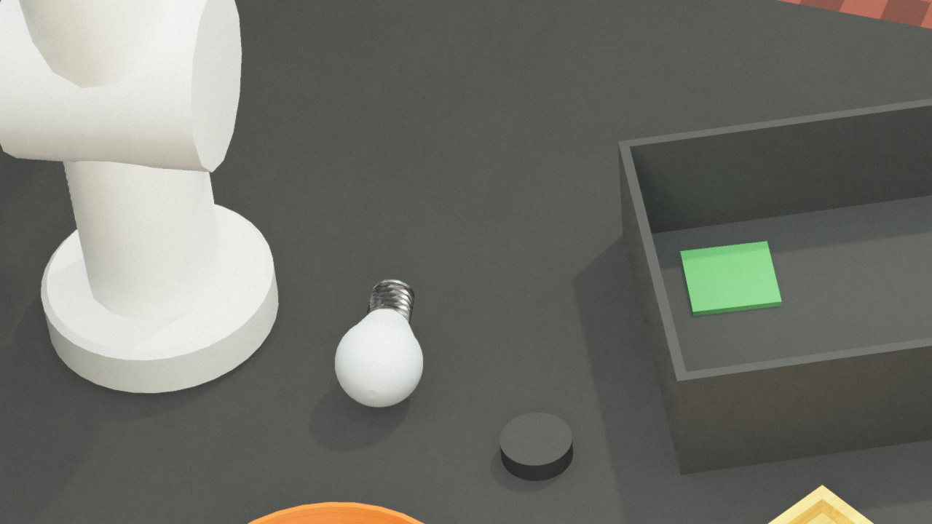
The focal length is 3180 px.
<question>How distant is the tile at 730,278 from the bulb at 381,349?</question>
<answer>0.22 metres</answer>
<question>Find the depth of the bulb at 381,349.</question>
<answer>1.79 metres</answer>
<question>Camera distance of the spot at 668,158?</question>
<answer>1.87 metres</answer>
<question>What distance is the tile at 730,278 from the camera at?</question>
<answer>1.87 metres</answer>
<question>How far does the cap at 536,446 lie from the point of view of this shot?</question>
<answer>1.78 metres</answer>
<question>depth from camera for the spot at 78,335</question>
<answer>1.84 metres</answer>
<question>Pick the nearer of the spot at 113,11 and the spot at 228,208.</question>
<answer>the spot at 113,11</answer>
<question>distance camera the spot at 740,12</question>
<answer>2.06 metres</answer>
